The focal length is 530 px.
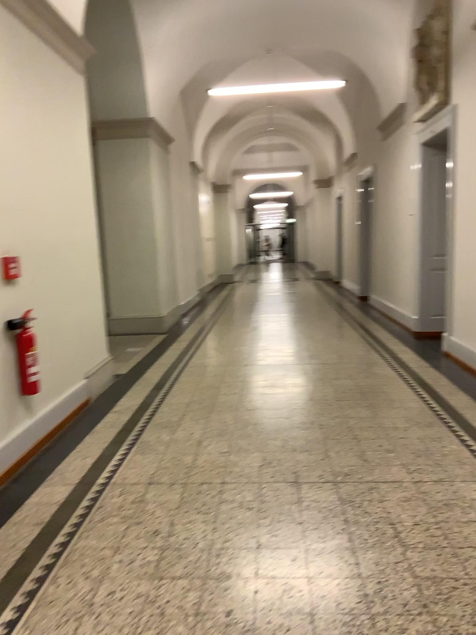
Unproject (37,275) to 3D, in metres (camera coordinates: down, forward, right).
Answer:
(-0.24, 3.53, -1.34)

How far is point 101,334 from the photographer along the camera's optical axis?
4.98 meters

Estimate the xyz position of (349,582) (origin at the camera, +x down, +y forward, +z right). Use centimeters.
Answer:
(102, 197, 42)

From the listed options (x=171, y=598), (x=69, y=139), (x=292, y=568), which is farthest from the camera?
(x=69, y=139)

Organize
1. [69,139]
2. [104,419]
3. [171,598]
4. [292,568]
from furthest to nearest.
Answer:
1. [69,139]
2. [104,419]
3. [292,568]
4. [171,598]

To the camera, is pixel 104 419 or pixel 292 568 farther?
pixel 104 419

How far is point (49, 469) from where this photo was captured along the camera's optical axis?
306cm

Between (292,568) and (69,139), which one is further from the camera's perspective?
(69,139)

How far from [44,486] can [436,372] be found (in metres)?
3.52

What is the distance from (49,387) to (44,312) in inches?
20.5

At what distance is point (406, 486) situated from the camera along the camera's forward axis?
2.71m

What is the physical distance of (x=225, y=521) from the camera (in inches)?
96.2

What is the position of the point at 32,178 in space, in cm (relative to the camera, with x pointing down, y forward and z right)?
(-88, 352, -137)

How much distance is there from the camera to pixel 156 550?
2.23 m

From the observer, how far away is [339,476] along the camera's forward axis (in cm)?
284

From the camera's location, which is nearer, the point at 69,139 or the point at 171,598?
the point at 171,598

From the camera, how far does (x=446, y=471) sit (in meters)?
2.87

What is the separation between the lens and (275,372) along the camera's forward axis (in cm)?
497

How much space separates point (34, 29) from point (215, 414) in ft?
9.90

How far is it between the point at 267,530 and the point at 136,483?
853 mm

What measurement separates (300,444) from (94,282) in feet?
8.26

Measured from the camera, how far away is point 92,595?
1958mm

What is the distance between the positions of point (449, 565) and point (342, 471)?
890mm
